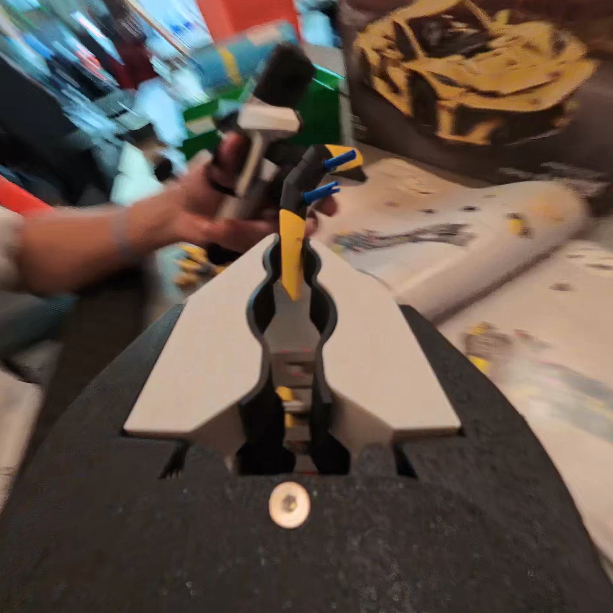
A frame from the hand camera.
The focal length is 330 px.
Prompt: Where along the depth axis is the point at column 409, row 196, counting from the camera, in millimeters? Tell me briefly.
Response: Close to 411 millimetres.

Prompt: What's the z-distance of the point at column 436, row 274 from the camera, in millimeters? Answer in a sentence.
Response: That's 259 millimetres.

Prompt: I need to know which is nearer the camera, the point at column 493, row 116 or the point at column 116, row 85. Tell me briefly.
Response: Should be the point at column 493, row 116.

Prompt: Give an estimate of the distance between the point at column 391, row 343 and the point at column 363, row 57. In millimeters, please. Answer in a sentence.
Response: I'd say 513 millimetres.

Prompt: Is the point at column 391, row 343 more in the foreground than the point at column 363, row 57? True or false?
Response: true

